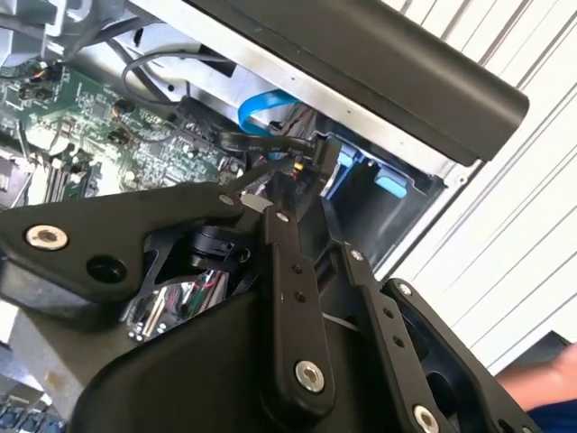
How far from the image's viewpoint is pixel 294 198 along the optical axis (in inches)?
5.68

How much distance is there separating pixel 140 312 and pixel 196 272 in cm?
36.1

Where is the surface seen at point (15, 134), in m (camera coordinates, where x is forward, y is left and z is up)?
(0.342, 0.263, 0.078)

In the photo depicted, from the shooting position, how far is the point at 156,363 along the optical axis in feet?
0.203

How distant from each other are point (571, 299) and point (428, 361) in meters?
0.377

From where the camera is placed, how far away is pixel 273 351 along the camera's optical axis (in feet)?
0.219

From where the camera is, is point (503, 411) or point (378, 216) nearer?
point (503, 411)

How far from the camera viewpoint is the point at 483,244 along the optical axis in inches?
13.90

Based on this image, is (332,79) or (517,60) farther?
(517,60)

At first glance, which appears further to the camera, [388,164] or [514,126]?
[388,164]

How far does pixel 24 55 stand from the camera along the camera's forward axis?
243 millimetres

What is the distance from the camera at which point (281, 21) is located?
144mm

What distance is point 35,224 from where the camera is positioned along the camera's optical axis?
69 millimetres

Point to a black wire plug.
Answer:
[302,161]

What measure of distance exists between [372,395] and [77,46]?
21.0cm

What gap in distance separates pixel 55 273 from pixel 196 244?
4.4 cm

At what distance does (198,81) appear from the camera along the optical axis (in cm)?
22.8

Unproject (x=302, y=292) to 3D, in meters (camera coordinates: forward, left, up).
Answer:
(0.085, -0.004, -0.019)
